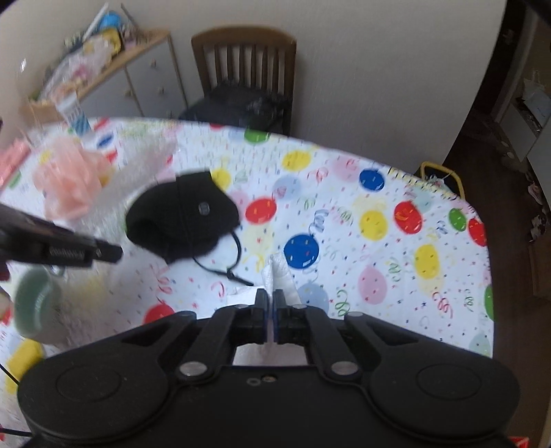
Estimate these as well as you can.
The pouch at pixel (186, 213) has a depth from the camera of 28.0 cm.
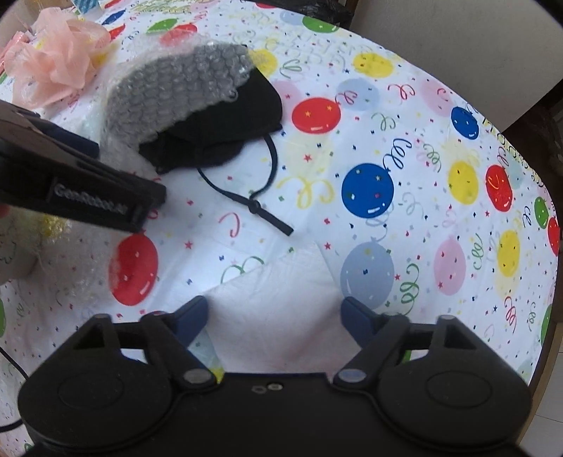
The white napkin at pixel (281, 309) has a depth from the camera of 15.5 cm.
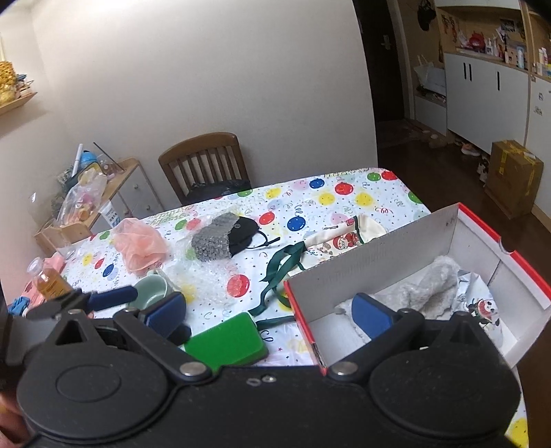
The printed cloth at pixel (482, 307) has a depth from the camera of 23.1 cm.
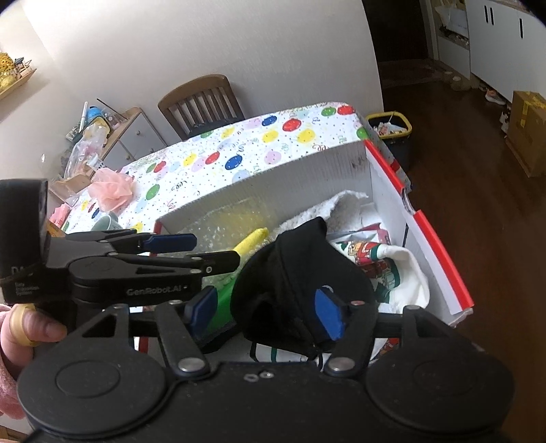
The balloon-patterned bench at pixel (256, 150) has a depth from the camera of 49.5 cm.
